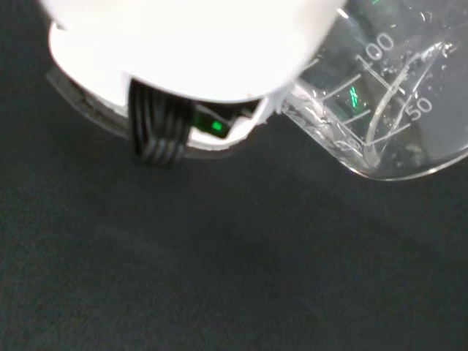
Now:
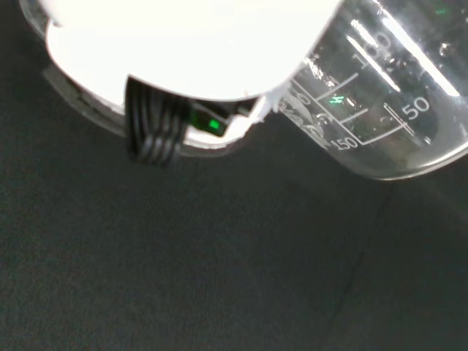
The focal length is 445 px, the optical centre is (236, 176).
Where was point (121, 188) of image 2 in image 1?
[169, 235]
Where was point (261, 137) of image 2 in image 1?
[326, 170]
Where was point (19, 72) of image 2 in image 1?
[63, 125]
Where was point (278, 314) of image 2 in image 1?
out of view
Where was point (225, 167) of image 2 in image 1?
[286, 206]
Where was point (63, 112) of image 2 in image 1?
[107, 160]
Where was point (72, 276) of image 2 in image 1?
[120, 336]
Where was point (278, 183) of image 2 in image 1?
[355, 223]
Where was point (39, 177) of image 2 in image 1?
[84, 227]
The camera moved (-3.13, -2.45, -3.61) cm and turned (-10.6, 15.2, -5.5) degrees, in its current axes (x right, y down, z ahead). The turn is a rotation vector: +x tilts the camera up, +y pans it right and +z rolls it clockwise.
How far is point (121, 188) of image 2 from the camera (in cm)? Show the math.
Match in image 1: (169, 235)
Lens distortion: small
With the camera's turn undone = (169, 235) rotated by (10.6, -15.2, 5.5) degrees = (39, 140)
Shift in x = 39 − 121 = -82 px
Pixels from centre = 39 − 236 = -197 px
Depth = (focal length × move right − pixels from centre × move ahead) / shift = (445 × (-3.13) − (-197) × (-3.61)) / (-82) = (-1392.85 − 711.17) / (-82) = -2104.02 / (-82) = 25.7 cm
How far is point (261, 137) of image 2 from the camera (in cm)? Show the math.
Match in image 1: (326, 170)
Lens distortion: small
With the camera's turn undone = (326, 170) rotated by (10.6, -15.2, 5.5) degrees = (211, 90)
Shift in x = 211 − 261 = -50 px
Pixels from centre = 211 − 236 = -25 px
Depth = (focal length × move right − pixels from centre × move ahead) / shift = (445 × (-3.13) − (-25) × (-3.61)) / (-50) = (-1392.85 − 90.25) / (-50) = -1483.1 / (-50) = 29.7 cm
